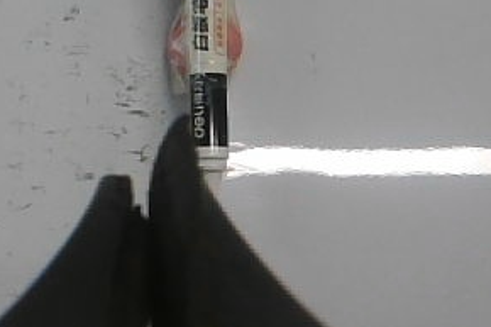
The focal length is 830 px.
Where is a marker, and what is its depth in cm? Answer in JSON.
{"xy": [205, 34], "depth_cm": 31.7}
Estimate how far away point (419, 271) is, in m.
0.33
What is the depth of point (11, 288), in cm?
32.5
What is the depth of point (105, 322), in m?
0.08
